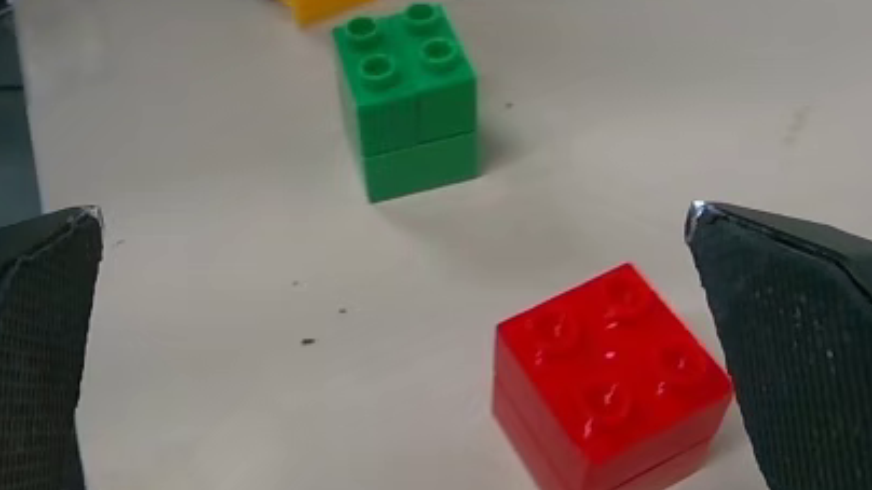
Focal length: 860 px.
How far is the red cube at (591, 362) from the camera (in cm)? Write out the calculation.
Real span ≈ 3.9 cm
Endpoints: (553, 298), (662, 480)
Span in the image = sqrt((662 - 553)^2 + (480 - 298)^2) = 212 px
Distance from the camera = focal length * real span / span in the image = 860 * 3.9 / 212 = 15.8 cm
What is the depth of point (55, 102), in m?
0.272
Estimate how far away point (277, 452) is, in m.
0.185
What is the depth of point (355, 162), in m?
0.235
